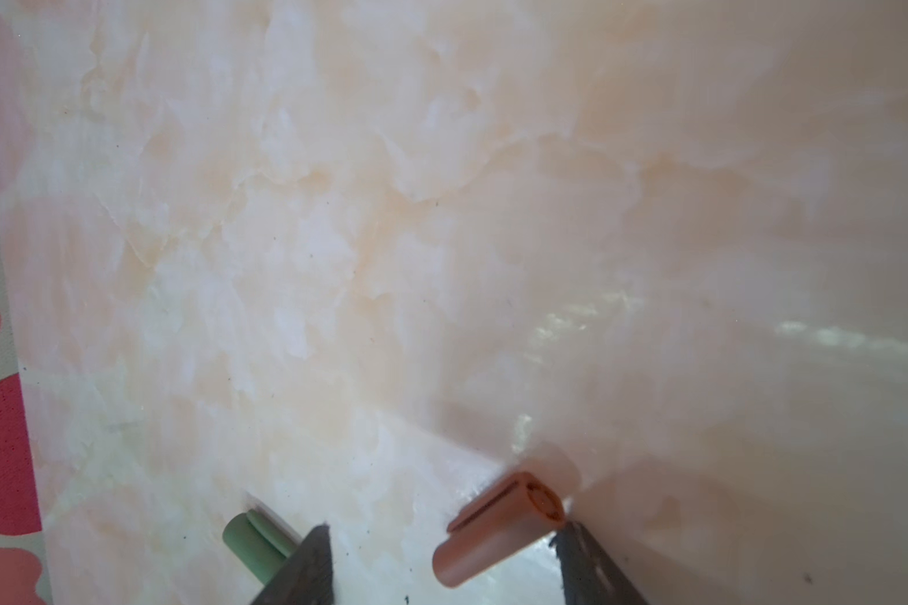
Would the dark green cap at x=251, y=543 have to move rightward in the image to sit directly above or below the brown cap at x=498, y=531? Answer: yes
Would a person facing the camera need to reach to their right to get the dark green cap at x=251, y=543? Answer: yes
